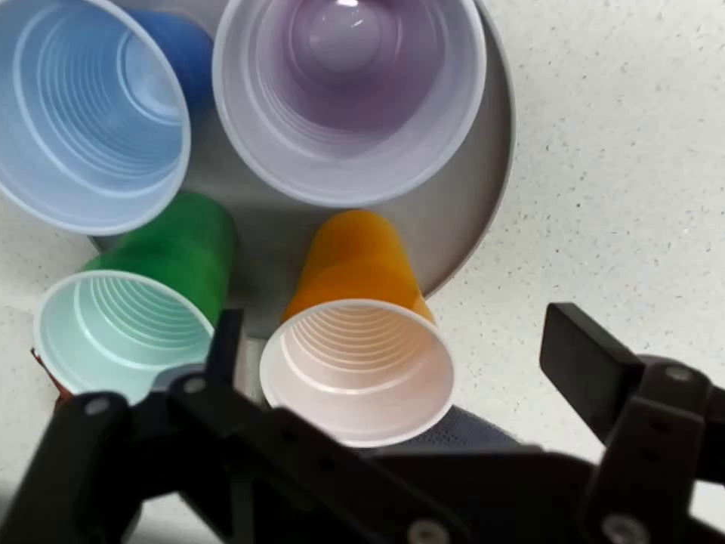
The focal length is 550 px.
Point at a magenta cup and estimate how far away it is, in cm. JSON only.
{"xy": [348, 76], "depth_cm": 30.0}
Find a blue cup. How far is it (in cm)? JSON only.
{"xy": [83, 72], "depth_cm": 27.2}
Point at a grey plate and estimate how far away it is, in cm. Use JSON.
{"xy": [442, 214], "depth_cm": 33.3}
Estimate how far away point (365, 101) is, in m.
0.305
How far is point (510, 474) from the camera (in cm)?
8.7
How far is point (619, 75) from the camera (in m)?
0.291
